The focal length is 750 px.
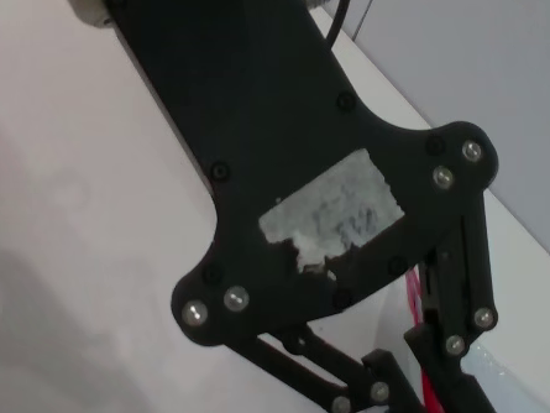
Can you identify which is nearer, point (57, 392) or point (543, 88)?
point (57, 392)

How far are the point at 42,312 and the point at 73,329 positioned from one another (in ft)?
0.052

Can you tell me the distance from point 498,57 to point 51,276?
323 mm

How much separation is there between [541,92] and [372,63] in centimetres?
16.2

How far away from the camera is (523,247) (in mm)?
493

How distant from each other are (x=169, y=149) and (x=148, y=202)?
0.048 metres

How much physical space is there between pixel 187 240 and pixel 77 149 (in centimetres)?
8.3

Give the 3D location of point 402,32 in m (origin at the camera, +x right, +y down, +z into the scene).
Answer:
(0.098, -0.133, 0.577)

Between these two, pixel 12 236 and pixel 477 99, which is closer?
pixel 12 236

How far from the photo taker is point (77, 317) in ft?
1.140

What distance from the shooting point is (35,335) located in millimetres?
334

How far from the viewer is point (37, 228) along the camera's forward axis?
1.237 ft

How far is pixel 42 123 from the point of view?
0.431 m

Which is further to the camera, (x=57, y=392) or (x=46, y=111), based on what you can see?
(x=46, y=111)

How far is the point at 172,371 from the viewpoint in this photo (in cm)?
34.2

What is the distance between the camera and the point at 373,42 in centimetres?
60.6

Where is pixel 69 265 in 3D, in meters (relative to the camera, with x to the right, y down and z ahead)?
(-0.098, 0.028, 0.367)

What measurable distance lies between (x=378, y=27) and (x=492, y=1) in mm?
117

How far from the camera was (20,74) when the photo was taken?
17.87 inches

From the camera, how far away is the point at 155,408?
32.6 centimetres

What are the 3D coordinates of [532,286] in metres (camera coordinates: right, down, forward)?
(0.164, 0.051, 0.467)
